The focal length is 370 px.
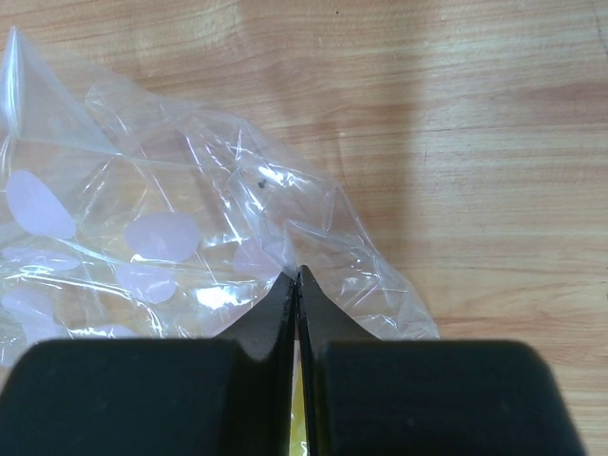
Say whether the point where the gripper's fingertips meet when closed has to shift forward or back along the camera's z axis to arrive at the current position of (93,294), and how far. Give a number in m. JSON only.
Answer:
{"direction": "forward", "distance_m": 0.038}

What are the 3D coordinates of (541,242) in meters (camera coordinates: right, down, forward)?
(0.091, 0.006, 0.138)

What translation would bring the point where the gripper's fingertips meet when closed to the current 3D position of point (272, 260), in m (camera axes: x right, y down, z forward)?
(-0.011, -0.006, 0.007)

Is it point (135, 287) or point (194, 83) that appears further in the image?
point (135, 287)

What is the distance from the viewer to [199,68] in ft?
0.437

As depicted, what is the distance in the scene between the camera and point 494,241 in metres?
0.141

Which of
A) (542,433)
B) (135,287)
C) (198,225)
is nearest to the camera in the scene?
(542,433)

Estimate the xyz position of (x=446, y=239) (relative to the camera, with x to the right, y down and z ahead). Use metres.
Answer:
(0.058, 0.005, 0.144)

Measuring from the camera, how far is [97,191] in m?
0.160

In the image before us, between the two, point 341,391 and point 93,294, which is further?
point 93,294

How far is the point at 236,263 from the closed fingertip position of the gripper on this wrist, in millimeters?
30

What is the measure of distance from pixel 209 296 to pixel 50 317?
0.101m

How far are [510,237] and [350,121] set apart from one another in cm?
7.6

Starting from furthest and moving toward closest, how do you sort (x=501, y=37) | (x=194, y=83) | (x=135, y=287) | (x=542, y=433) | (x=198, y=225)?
1. (x=135, y=287)
2. (x=198, y=225)
3. (x=194, y=83)
4. (x=501, y=37)
5. (x=542, y=433)

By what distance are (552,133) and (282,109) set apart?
0.092 meters

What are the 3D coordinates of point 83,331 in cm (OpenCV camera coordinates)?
(-12.0, 5.8, 20.2)

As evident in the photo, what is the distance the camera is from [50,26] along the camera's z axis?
136mm

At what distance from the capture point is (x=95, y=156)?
154 millimetres

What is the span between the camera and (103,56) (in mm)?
137

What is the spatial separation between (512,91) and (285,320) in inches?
4.03

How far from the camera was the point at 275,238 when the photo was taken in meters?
0.152

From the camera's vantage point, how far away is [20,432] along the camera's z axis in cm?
2.9

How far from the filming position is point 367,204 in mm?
144

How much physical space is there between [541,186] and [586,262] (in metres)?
0.037

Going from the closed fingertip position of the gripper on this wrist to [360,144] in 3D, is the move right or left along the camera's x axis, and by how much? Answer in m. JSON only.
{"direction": "right", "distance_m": 0.023}

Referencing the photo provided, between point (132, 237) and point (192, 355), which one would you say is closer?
point (192, 355)

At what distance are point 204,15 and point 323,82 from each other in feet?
0.153
